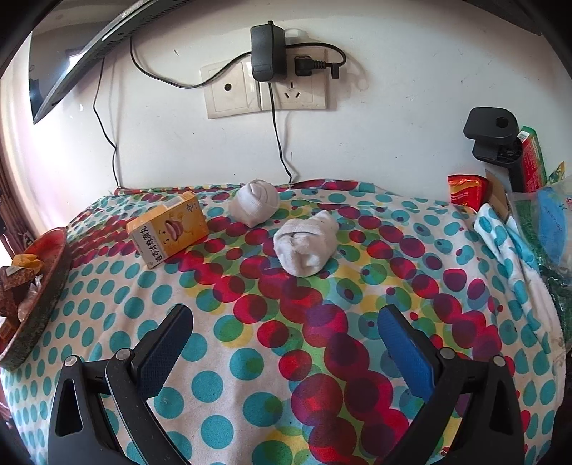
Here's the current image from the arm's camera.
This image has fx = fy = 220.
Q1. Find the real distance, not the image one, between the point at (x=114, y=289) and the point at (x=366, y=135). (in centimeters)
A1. They're about 36.1 cm apart.

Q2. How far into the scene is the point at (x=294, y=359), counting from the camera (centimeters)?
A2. Maybe 13.3 cm.

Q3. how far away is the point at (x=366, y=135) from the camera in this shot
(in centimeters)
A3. Approximately 24.9 cm.

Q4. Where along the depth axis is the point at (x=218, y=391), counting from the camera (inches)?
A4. That's 4.6 in.

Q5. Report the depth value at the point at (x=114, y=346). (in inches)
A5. The camera is 5.3 in from the point at (x=114, y=346).

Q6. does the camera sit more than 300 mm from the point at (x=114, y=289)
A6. no

